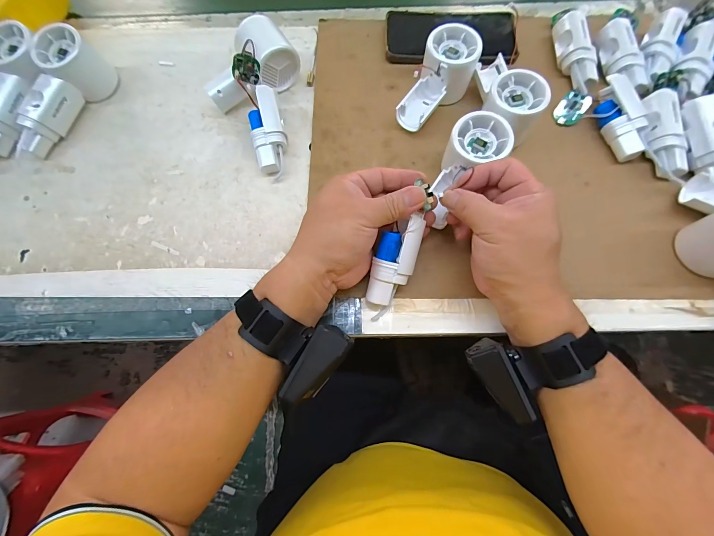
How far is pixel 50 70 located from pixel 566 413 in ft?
2.025

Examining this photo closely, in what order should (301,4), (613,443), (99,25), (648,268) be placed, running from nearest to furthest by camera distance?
(613,443)
(648,268)
(99,25)
(301,4)

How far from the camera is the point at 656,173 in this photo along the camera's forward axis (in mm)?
344

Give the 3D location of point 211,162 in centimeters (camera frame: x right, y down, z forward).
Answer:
(-17.2, -12.3, 37.3)

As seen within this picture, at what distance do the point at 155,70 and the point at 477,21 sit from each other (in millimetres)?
432

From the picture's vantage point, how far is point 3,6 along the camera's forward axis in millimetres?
360

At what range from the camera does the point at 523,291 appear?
247mm

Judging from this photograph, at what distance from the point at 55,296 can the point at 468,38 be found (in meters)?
0.524

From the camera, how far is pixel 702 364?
98.2cm

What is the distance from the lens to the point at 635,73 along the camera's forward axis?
1.186ft

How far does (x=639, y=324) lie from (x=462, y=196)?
8.70 inches

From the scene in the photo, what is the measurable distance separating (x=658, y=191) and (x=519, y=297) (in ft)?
0.794

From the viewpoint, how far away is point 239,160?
1.225ft

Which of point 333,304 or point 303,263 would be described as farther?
point 333,304

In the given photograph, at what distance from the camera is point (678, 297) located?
311 millimetres

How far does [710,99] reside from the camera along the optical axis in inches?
12.55

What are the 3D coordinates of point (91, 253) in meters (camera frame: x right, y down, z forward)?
(-0.287, -0.016, 0.343)

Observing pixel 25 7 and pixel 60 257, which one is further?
pixel 25 7

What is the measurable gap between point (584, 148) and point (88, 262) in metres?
0.564

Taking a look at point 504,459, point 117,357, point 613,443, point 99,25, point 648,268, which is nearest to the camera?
point 613,443

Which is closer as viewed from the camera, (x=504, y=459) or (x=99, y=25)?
(x=504, y=459)

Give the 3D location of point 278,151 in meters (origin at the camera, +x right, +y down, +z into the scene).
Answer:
(-0.088, -0.132, 0.358)

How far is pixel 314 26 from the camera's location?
43.0 cm
